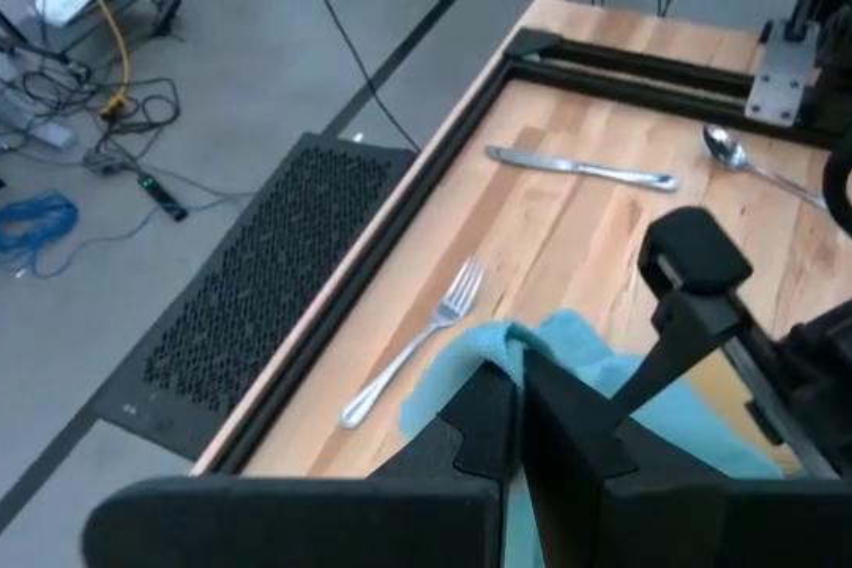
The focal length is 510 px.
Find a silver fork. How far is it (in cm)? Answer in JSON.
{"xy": [458, 300], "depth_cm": 49.5}
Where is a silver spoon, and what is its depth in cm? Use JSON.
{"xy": [724, 149], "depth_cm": 54.6}
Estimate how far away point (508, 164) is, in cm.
58.4
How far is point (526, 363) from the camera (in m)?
0.098
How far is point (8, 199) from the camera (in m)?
1.819
